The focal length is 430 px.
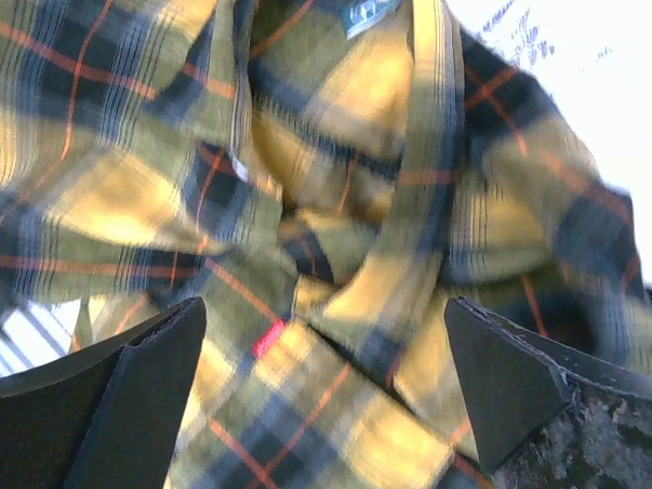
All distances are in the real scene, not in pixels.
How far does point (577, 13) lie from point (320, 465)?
32.7 centimetres

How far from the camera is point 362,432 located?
215mm

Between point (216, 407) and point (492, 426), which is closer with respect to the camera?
point (492, 426)

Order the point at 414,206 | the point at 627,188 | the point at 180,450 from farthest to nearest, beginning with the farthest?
the point at 627,188 → the point at 180,450 → the point at 414,206

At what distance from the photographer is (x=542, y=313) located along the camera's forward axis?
0.565ft

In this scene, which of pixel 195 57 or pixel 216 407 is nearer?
pixel 195 57

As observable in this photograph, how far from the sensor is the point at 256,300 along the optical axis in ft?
0.851

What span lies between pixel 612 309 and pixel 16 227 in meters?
0.286

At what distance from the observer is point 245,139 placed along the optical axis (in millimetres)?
183

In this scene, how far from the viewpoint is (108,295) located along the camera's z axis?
251mm

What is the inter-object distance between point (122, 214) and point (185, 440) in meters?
0.131

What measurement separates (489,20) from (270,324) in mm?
253

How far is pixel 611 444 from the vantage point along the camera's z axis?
0.203ft

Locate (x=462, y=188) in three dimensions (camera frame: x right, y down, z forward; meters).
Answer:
(0.064, -0.026, 0.198)

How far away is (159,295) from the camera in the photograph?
270mm

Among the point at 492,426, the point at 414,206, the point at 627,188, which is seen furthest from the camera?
the point at 627,188

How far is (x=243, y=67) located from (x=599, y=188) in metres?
0.145

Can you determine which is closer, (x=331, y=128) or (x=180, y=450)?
(x=331, y=128)

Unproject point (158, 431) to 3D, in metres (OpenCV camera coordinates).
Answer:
(-0.043, 0.048, 0.107)

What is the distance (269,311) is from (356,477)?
0.103 m

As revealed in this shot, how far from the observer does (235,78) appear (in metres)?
0.177

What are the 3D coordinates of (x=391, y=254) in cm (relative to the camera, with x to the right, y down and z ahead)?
(2.9, 0.5, 18.8)

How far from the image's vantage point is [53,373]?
0.081 metres
